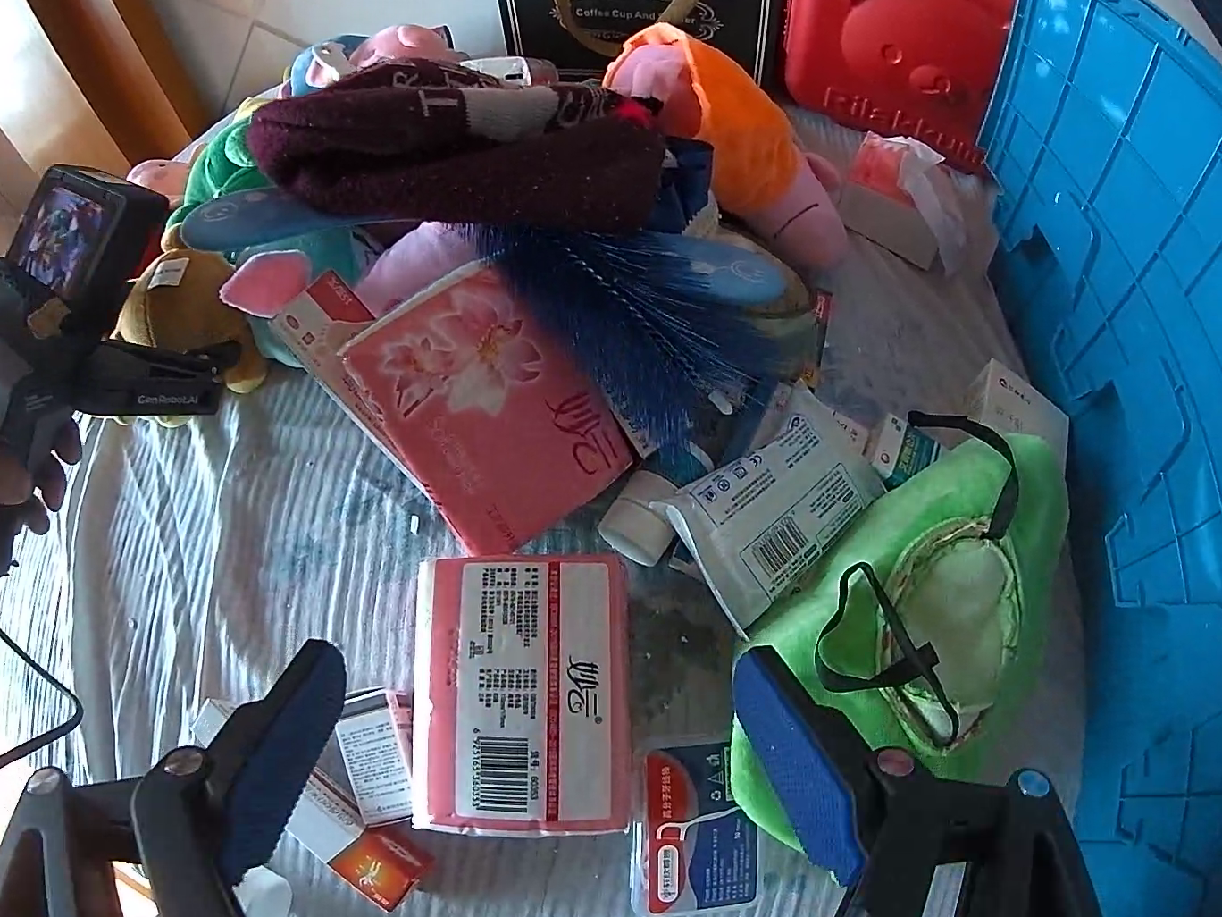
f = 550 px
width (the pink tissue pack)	8 centimetres
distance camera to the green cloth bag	18 centimetres
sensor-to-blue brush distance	20 centimetres
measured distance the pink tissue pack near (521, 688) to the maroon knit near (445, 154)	21 centimetres
